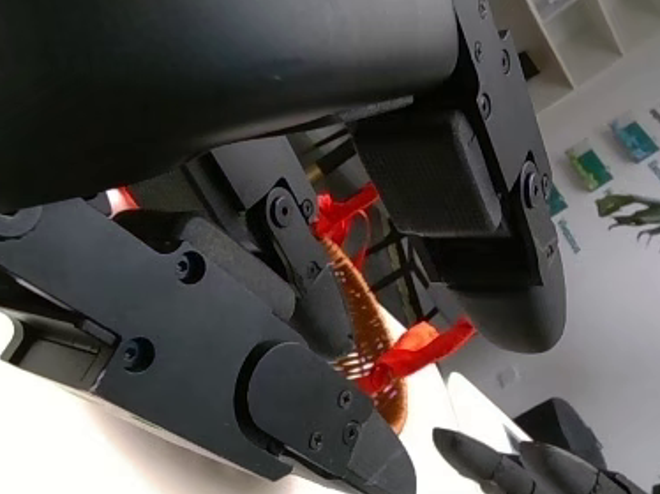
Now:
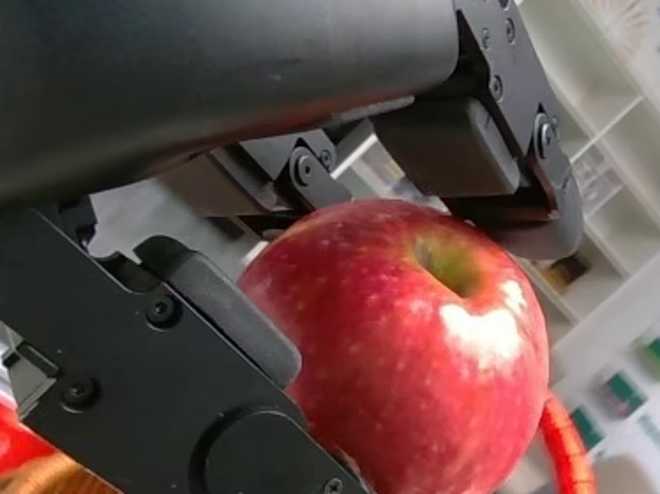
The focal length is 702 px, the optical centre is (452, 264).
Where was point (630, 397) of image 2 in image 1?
[555, 201]
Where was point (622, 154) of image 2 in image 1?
out of view
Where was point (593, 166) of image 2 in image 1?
out of view
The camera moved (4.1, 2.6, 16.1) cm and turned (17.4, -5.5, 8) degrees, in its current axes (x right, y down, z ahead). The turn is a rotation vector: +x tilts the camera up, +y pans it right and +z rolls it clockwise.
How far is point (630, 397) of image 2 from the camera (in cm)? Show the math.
Same point in image 1: (555, 201)
Lens distortion: small
With the camera's turn undone = (555, 201) rotated by (-17.4, 5.5, -8) degrees = (633, 398)
Parallax in x = 633 - 630 = 3 px, too small to triangulate
Estimated depth: about 343.0 cm
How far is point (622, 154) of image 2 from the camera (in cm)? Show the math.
Same point in image 1: out of view, so can't triangulate
Estimated depth: about 395.9 cm
